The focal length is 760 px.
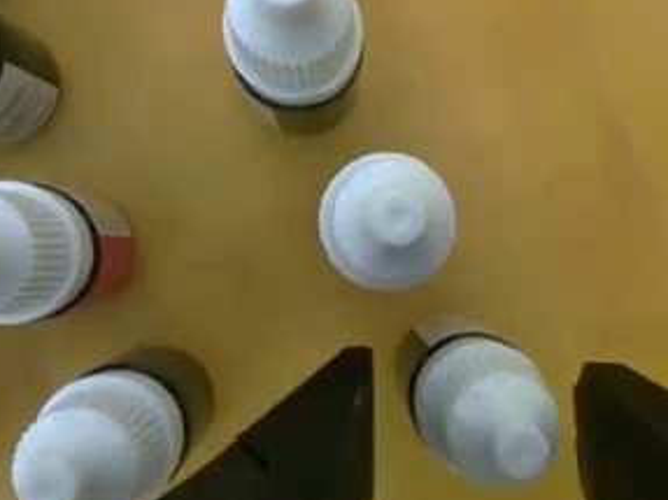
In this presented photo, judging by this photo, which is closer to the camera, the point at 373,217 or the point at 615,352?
the point at 373,217

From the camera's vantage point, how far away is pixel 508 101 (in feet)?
0.42

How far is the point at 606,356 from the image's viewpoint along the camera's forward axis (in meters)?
0.13

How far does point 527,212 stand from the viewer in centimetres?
12.9

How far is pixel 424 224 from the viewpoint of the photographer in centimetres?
8.5

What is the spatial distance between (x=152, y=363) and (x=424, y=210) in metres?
0.05

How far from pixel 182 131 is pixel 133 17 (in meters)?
0.02

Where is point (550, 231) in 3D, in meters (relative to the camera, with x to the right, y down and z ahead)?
(0.038, -0.003, 0.129)

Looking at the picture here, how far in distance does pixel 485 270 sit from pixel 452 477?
3.6cm

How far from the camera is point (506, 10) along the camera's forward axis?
0.421 ft

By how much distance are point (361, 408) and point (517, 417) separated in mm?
18

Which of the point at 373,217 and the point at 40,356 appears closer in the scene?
the point at 373,217

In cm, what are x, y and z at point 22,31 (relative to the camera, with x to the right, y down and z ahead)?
(-4.8, -3.4, 12.2)

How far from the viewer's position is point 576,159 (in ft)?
0.42

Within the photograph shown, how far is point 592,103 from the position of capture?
12.8 cm

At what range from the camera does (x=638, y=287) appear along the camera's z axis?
0.13 metres
